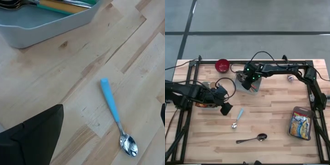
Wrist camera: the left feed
Query: gripper has to go left to reach the blue-handled spoon seen at 114,114?
Result: no
Query: tcp to the blue-handled spoon seen at 114,114 along the approach axis, how far
Result: ~15.2 centimeters
Query: From the camera's perspective on the wrist, up or down to point at the blue-handled spoon seen at 114,114?
Result: down
